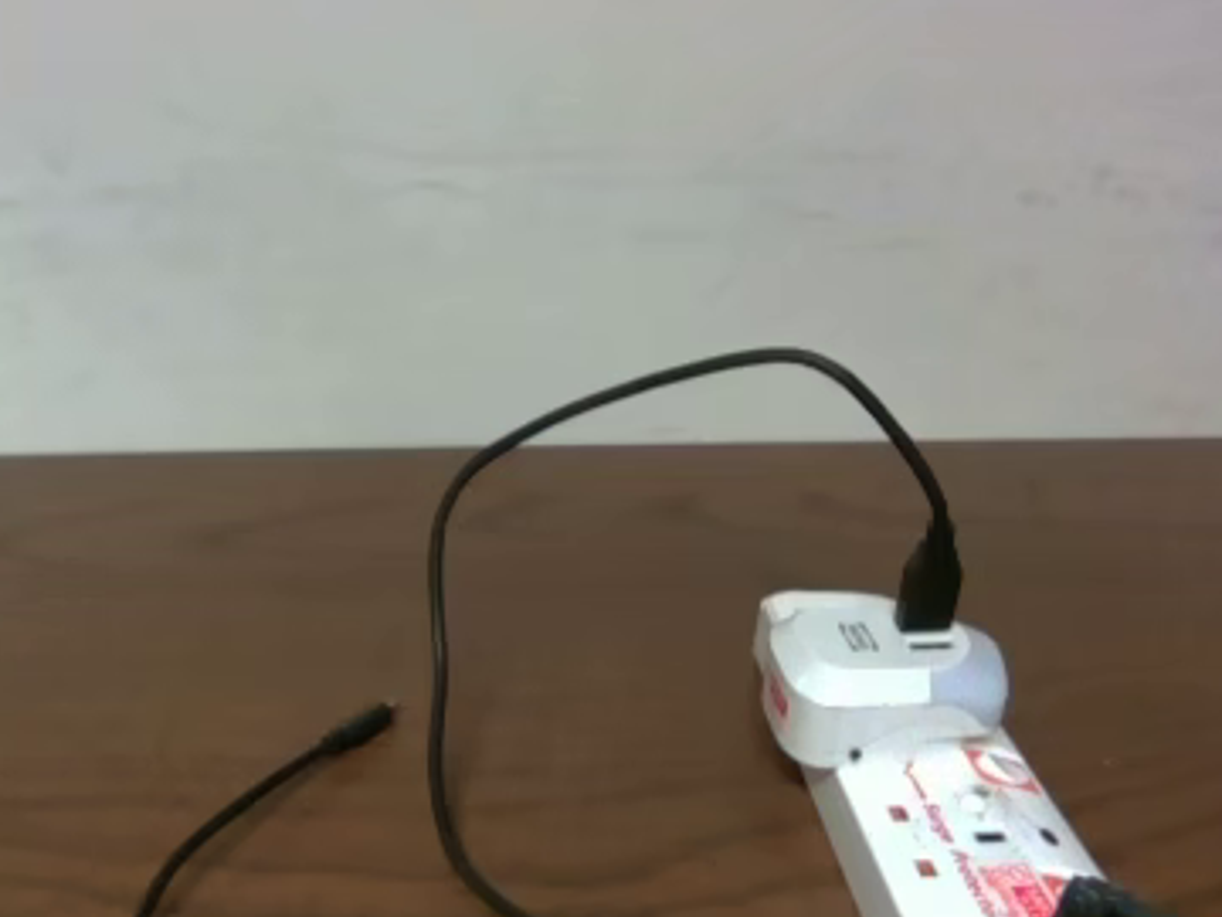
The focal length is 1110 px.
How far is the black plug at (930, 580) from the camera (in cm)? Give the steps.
True span: about 3.6 cm
Opposite edges: (921, 630), (943, 520)
Span in the image = sqrt((943 - 921)^2 + (630 - 520)^2) = 112 px
Depth = focal length * true span / span in the image = 1110 * 3.6 / 112 = 35.7 cm
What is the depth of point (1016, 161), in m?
0.546
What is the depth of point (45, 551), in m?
0.532
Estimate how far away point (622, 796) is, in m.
0.369
